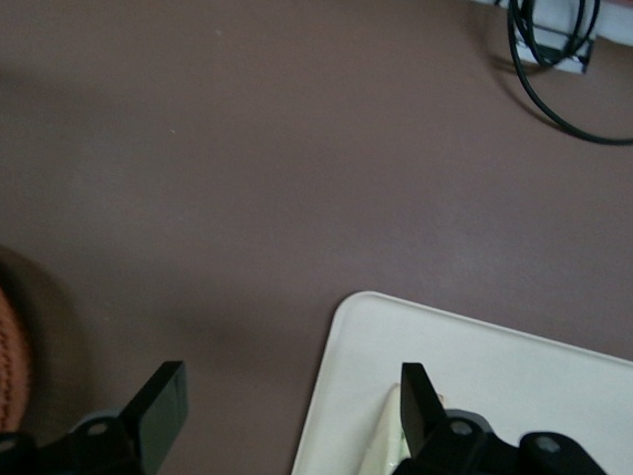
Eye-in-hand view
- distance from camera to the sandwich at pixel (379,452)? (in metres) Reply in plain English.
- From where the picture was taken, the sandwich at pixel (379,452) is about 0.406 meters away.
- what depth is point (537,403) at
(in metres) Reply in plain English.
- In camera coordinates, point (537,403) has a depth of 0.405 meters.
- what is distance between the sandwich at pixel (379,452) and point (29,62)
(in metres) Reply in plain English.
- The distance from the sandwich at pixel (379,452) to point (29,62) is 0.526 meters.
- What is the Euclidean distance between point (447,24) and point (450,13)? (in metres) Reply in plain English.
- A straight line from point (447,24) to point (450,13) would be 0.013 meters long.
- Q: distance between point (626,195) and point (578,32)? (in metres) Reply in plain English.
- The Euclidean distance from point (626,195) to point (578,32) measures 0.169 meters.
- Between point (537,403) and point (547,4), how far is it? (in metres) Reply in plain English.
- As the crow flies, point (547,4) to point (537,403) is 0.394 meters.
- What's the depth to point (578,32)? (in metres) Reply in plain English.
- The range from the camera to point (578,32) is 0.416 meters.
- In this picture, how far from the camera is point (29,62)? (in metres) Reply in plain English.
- Point (29,62) appears at a camera distance of 0.449 meters.
